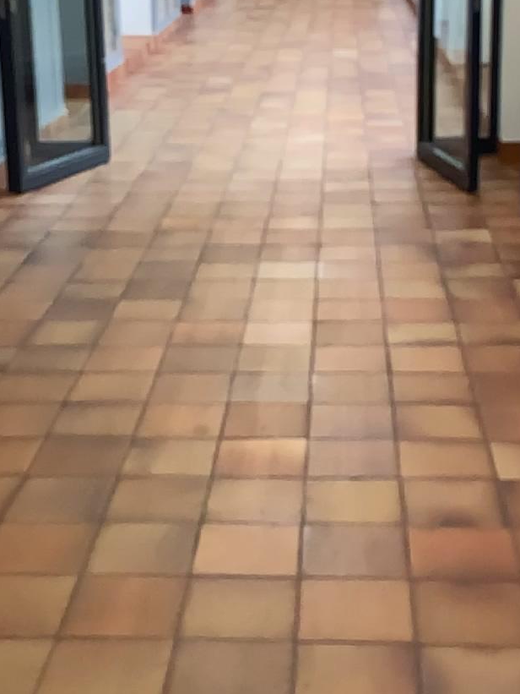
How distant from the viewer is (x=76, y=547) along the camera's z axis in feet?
10.5

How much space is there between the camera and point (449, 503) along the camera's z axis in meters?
3.38

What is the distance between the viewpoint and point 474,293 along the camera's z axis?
4.96 m

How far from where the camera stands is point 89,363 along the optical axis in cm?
434

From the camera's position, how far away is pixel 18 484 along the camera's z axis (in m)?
3.52

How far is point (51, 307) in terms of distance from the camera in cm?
488

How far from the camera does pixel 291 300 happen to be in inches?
194

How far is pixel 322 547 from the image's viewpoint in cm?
317
